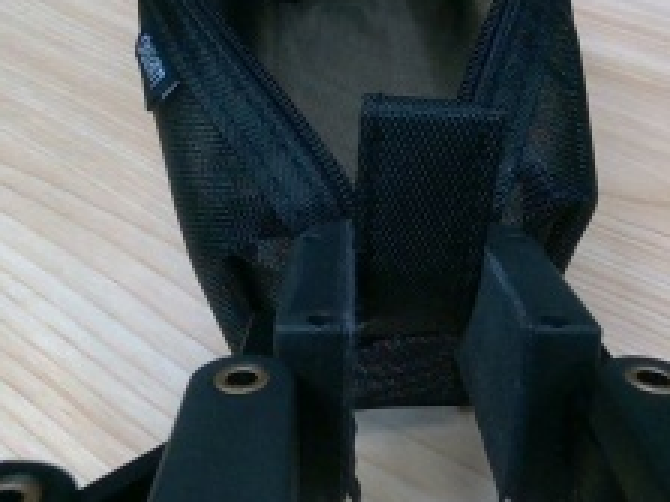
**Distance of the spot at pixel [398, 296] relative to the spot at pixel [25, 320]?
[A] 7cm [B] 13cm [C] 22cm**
[B]

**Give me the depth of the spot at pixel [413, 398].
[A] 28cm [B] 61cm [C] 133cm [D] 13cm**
[D]

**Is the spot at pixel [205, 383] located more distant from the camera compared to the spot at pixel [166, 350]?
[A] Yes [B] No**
[B]

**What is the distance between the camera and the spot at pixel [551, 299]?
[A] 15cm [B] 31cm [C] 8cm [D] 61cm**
[C]

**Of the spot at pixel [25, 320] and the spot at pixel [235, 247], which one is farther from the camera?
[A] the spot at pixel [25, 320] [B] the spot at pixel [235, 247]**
[A]

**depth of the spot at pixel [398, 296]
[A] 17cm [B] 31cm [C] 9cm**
[C]

